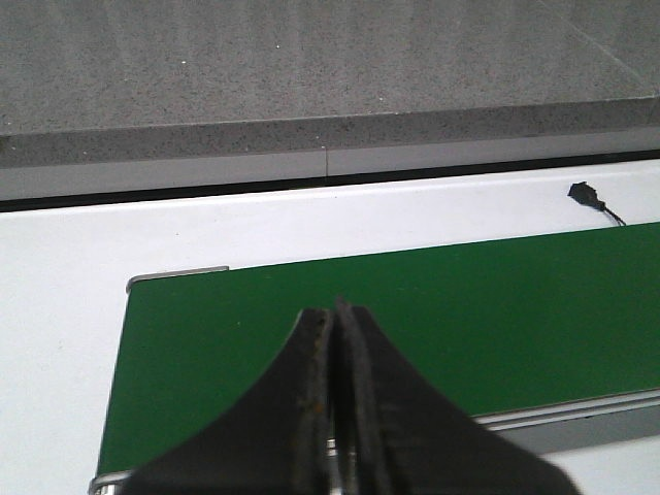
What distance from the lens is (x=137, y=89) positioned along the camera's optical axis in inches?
22.72

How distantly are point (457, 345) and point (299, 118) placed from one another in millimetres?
295

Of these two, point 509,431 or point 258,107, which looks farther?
point 258,107

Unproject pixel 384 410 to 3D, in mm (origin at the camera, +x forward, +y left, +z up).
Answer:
(72, -8, -26)

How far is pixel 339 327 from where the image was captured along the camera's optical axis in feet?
0.374

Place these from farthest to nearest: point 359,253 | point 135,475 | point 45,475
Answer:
point 359,253
point 45,475
point 135,475

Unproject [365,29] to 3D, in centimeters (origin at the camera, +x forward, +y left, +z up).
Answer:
(71.6, -4.9, 27.5)

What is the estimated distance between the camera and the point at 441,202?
582 millimetres

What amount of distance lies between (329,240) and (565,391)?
0.272 meters

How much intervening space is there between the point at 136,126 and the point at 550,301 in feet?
1.382

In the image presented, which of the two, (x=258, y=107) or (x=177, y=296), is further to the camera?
(x=258, y=107)

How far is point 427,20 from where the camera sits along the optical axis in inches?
29.23

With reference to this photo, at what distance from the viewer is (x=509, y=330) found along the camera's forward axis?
1.201 ft

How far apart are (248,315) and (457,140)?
0.336 meters

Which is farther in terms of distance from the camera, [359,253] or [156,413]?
[359,253]

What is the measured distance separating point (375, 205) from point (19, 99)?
16.18 inches

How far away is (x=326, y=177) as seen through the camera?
608mm

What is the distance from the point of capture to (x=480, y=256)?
1.387ft

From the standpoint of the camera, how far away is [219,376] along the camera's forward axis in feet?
1.112

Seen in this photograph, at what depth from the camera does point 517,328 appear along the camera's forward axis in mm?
368

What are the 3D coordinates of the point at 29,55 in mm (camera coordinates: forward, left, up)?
(642, 380, 214)

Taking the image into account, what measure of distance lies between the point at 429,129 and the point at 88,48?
0.449 m

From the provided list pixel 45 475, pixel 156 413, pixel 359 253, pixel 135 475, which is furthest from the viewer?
pixel 359 253
